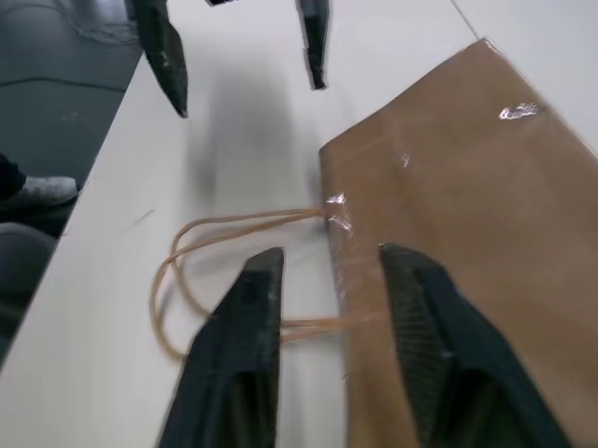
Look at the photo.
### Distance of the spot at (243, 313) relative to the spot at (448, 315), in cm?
3.8

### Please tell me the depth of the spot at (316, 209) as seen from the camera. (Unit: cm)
23.1

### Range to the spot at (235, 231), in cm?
22.2

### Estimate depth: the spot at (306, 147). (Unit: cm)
27.8

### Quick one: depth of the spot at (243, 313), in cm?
7.0

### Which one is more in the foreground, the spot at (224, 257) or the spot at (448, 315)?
spot at (448, 315)

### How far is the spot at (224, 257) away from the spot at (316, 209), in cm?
6.4

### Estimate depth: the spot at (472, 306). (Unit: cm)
7.0

